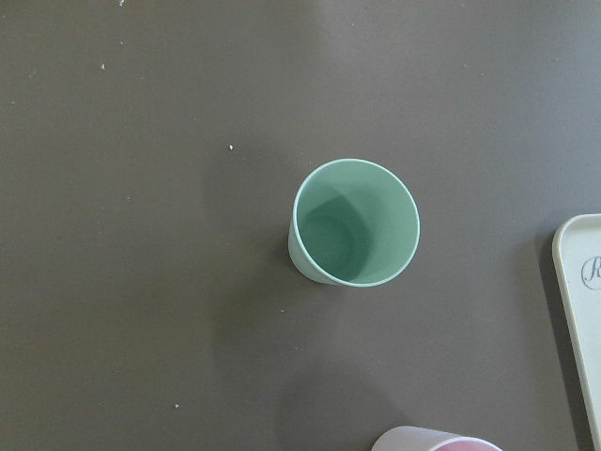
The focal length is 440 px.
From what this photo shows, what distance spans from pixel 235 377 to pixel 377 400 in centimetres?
10.3

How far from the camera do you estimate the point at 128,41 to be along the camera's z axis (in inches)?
13.35

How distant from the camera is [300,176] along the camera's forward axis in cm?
34.1

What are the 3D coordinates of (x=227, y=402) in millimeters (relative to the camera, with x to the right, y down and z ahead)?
(-49, 117, 294)

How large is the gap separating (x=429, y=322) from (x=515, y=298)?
7.8 centimetres

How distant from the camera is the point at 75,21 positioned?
1.098 feet

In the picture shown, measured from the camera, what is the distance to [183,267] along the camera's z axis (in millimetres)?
309

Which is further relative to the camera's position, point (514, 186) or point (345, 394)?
point (514, 186)

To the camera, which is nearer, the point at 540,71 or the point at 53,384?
the point at 53,384

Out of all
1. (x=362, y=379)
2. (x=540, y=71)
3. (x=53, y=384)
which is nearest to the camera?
(x=53, y=384)

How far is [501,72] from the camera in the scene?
0.401 meters

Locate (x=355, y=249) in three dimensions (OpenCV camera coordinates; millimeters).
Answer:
(41, 16, 331)

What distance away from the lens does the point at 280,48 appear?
1.190 ft

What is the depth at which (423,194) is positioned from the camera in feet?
1.173

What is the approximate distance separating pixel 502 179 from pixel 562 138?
0.263 ft

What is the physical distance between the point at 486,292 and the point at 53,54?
38.0 centimetres

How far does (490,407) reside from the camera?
0.328 meters

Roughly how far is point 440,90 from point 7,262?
0.361 meters

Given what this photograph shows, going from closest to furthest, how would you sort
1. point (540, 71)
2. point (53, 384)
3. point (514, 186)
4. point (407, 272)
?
point (53, 384) → point (407, 272) → point (514, 186) → point (540, 71)

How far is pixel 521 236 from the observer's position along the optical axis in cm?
36.6

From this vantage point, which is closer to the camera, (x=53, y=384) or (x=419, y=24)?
(x=53, y=384)

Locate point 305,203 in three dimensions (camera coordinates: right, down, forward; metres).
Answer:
(0.003, -0.017, 0.309)

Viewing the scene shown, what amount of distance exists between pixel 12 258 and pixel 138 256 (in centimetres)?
8.0
